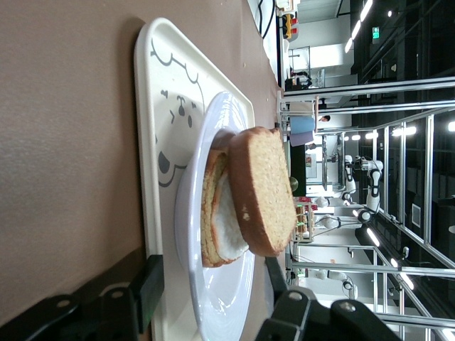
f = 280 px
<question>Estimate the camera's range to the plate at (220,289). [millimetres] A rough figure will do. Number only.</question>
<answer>240</answer>
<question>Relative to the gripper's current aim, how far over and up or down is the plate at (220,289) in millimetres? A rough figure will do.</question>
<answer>right 2, down 46</answer>
